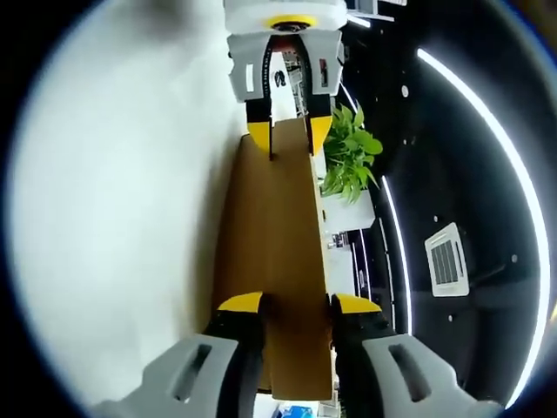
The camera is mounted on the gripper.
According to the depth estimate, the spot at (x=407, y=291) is 2798 mm from the camera.
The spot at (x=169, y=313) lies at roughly 85 mm from the camera.
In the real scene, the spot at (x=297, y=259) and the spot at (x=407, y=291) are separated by 3825 mm, point to point.
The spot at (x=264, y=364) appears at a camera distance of 87 mm.
